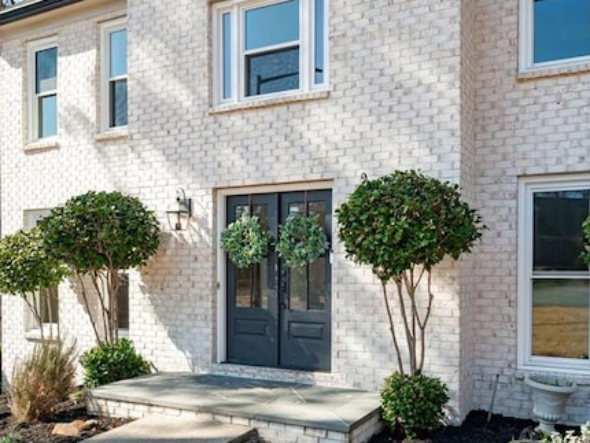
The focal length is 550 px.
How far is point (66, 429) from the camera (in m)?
5.621
